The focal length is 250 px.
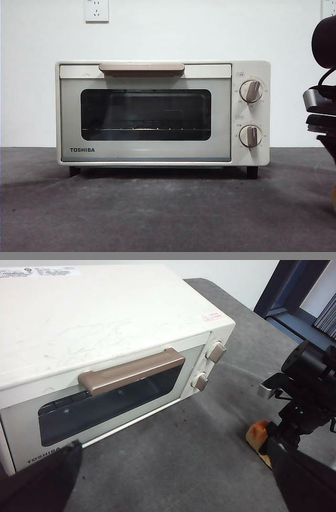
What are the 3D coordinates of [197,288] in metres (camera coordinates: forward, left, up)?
(1.004, -0.117, 0.387)

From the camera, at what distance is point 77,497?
1.188 ft

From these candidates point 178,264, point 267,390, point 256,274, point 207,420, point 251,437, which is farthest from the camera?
point 256,274

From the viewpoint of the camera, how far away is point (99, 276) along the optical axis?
15.78 inches

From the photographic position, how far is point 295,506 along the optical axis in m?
0.096

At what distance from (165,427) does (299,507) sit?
397 mm

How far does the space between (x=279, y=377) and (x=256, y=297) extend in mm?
1332

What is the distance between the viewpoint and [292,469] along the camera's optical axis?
0.095 m

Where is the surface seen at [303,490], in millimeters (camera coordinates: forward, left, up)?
(89, -48, -37)

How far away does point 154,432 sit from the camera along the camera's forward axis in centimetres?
47.1

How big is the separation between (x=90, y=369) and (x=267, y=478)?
38.3 centimetres

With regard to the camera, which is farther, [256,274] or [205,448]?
[256,274]

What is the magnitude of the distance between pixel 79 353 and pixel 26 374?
0.055m

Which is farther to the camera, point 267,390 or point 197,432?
point 197,432

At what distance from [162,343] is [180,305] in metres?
0.111

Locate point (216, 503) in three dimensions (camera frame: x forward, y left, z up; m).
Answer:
(0.407, -0.079, -0.190)

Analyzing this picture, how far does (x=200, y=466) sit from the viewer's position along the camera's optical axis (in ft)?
1.469

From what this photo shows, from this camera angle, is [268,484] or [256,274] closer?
[268,484]

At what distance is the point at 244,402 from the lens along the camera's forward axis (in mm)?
600

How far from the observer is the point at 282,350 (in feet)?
2.727

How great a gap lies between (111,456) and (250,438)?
0.269 meters

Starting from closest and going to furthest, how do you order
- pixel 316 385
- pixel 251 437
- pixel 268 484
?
pixel 316 385 < pixel 268 484 < pixel 251 437

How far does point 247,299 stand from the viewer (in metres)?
1.507
